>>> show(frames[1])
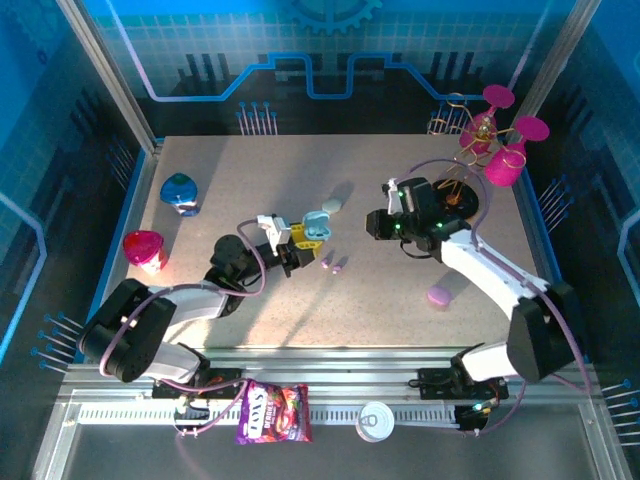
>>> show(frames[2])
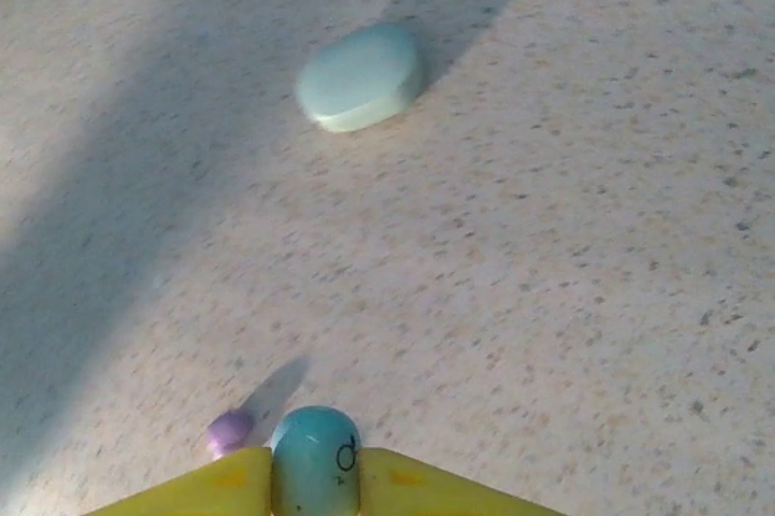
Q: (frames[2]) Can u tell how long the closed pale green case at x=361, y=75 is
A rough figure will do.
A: 6cm
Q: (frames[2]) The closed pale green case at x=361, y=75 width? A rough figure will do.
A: 4cm
